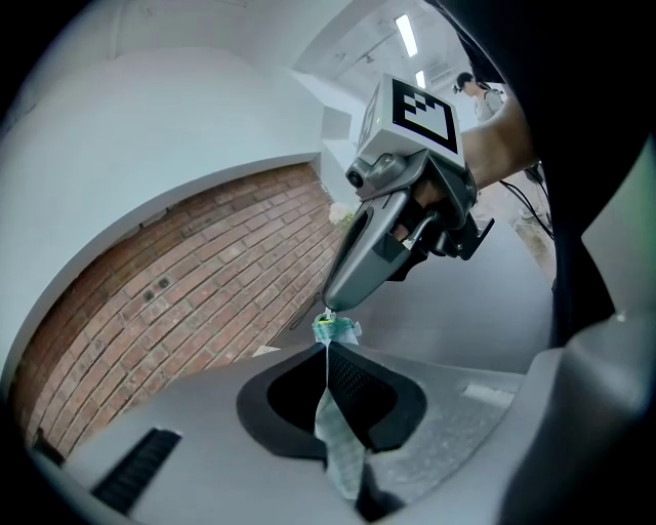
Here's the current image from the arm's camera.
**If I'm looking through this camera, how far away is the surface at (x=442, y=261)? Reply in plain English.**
I'd say 396 millimetres.

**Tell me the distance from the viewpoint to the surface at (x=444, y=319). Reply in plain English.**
Roughly 264 millimetres from the viewpoint.

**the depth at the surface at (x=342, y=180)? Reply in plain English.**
Its depth is about 958 millimetres.

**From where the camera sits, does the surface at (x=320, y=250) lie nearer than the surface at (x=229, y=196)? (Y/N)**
N

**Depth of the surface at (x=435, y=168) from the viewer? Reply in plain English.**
74 millimetres from the camera.

